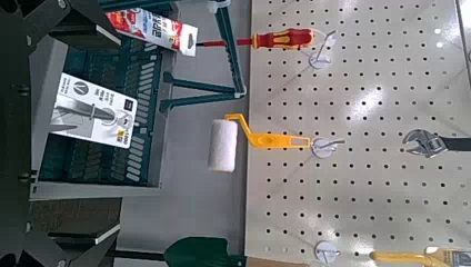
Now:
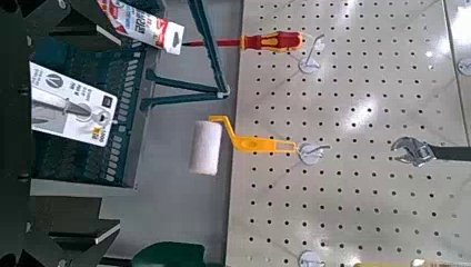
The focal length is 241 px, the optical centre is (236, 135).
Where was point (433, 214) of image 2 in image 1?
[445, 203]
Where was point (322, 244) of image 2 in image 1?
[337, 234]
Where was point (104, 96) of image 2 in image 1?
[126, 99]
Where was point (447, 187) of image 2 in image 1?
[458, 177]
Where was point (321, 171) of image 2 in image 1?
[334, 165]
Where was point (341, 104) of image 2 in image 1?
[352, 97]
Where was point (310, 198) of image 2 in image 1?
[324, 191]
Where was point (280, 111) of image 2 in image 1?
[292, 107]
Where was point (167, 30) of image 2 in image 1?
[182, 32]
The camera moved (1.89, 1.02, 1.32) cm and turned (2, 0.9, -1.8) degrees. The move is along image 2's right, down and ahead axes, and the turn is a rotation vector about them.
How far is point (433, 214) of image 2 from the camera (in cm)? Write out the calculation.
Same point in image 1: (445, 203)
Lens distortion: small
With the camera's turn undone = (445, 203) rotated by (-2, -0.9, 1.8) degrees = (438, 218)
Disparity in x = 438 − 433 = 5 px, too small to triangulate
Estimated depth ≈ 38.3 cm
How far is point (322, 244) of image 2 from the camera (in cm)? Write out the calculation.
Same point in image 1: (337, 234)
Lens distortion: small
With the camera's turn undone = (337, 234) rotated by (-2, -0.9, 1.8) degrees = (331, 246)
Disparity in x = 331 − 322 = 9 px, too small to triangulate
Estimated depth ≈ 38.6 cm
